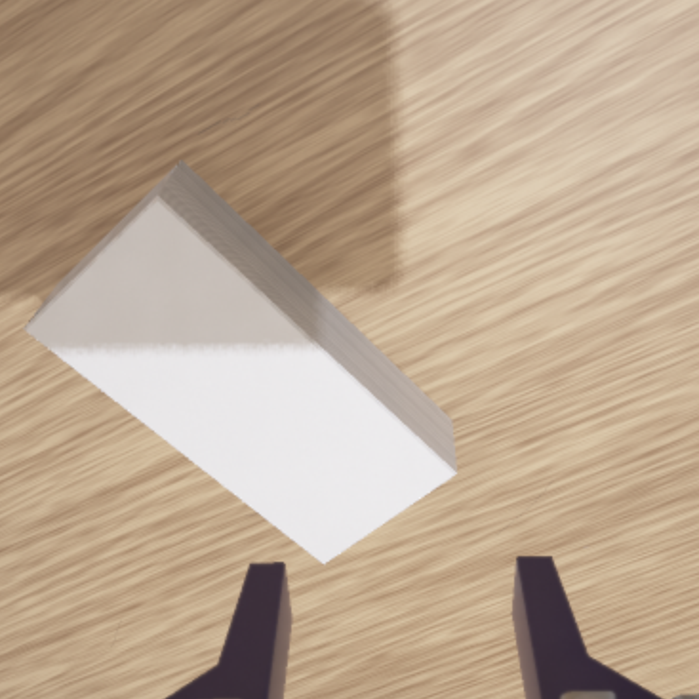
Work out how far point <256, 75> is from the camera's viewpoint.
Answer:
23.2 cm
What distance separates the box located at <246, 368> from the camera?
Answer:
24.2 cm
Need depth of point <442, 105> from the camera.
Answer:
23.3 cm
Kindly provide the distance between point <277, 189> and the box located at <246, 368>.
Answer:
5.1 cm
How far does point <658, 381> sit from point <256, 75>?
Answer:
15.4 cm
How far does the camera sit from point <658, 381>?
Answer:
27.2 cm
